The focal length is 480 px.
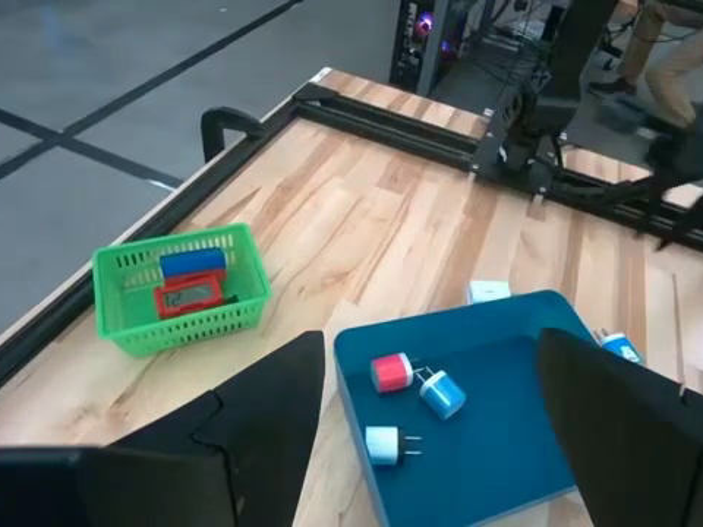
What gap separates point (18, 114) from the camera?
2298mm

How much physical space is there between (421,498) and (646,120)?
1.196ft

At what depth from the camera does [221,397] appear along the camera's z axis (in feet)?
0.241

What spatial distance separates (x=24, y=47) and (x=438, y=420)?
322.7 centimetres

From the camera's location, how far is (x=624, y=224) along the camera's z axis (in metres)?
0.694

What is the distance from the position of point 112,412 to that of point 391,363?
25.6 centimetres

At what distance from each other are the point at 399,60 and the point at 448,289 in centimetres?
237.4

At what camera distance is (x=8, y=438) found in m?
0.419

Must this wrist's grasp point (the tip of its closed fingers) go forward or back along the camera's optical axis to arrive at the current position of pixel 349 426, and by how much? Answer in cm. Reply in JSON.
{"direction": "forward", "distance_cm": 33.7}

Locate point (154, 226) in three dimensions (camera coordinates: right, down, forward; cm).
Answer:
(-23.4, -4.5, 58.9)

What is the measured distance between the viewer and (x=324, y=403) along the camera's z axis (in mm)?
462

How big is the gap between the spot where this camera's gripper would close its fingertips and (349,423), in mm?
354

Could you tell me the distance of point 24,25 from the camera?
9.547 ft

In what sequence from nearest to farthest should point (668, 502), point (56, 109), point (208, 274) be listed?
1. point (668, 502)
2. point (208, 274)
3. point (56, 109)

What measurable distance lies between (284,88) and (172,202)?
2.253 meters

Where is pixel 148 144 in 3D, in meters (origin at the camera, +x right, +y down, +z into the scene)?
(-0.909, -0.538, 2.223)

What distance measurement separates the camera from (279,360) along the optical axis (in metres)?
0.088

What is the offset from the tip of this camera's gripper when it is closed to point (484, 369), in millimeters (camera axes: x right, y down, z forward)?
(123, 94, 390)

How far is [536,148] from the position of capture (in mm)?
689

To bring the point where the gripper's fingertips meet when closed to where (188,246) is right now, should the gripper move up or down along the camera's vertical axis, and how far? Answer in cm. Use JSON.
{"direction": "up", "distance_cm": 3.8}

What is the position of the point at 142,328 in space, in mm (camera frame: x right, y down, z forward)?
(-184, 58, 437)

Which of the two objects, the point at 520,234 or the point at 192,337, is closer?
the point at 192,337

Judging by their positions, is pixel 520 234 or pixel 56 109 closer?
pixel 520 234

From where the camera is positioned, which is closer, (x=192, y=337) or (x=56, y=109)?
(x=192, y=337)

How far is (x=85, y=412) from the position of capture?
44.0 centimetres

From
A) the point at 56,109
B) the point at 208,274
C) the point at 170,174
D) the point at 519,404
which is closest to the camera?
the point at 519,404

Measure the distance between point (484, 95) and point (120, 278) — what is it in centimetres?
243.8
